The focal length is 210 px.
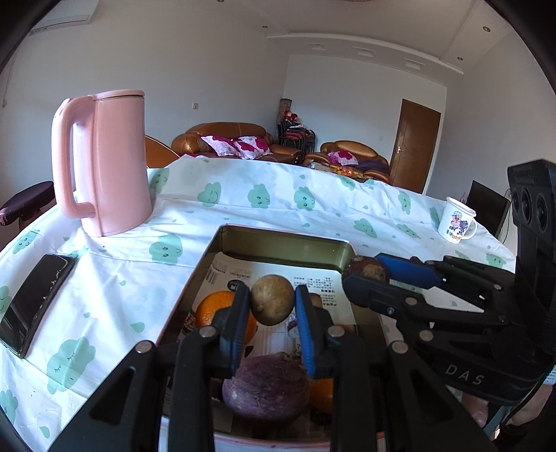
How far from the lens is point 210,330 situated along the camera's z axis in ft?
0.256

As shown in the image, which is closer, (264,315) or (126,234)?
(264,315)

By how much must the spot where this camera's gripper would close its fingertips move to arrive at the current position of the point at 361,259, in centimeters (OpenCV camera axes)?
(6.5, -1.9, 1.4)

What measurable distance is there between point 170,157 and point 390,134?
4.108 metres

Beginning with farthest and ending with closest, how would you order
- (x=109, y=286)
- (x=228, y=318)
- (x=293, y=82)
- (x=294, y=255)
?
(x=293, y=82) → (x=294, y=255) → (x=109, y=286) → (x=228, y=318)

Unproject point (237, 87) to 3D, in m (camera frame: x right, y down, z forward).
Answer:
(-0.571, -2.485, 2.838)

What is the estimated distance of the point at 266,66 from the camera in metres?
3.150

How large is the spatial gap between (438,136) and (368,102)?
1.634 metres

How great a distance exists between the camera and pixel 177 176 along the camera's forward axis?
0.386 meters

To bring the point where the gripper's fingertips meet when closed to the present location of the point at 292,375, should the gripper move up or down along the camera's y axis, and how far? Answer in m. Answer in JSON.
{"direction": "down", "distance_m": 0.039}

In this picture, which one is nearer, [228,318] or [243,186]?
[228,318]

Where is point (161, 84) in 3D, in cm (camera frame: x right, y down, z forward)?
(-129.9, -180.5, 176.3)

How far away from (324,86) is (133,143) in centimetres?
474.7

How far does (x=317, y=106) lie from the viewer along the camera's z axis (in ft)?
12.626

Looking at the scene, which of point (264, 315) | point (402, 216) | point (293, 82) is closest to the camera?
point (264, 315)

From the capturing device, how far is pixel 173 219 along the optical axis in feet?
0.992

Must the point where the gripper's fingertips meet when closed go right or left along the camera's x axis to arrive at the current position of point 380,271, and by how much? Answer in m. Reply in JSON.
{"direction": "right", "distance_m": 0.078}

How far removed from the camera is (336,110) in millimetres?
3722

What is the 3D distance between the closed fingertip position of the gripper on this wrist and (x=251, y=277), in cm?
10.1

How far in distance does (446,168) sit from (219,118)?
396.9 centimetres

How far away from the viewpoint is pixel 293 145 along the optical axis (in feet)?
12.842

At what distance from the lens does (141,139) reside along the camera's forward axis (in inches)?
10.23

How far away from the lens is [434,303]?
0.215 metres

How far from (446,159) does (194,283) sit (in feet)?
14.387

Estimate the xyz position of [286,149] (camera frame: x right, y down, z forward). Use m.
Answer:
(0.259, -1.554, 3.516)

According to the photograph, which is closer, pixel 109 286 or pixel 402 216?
pixel 109 286

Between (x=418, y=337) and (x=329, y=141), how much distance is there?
183.08 inches
